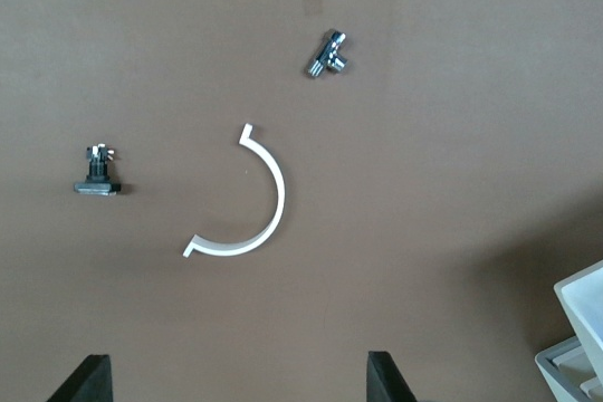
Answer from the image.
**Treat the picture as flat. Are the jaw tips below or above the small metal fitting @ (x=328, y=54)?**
Below.

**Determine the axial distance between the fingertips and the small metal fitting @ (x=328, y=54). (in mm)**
379

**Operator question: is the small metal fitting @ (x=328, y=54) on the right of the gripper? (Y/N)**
Y.

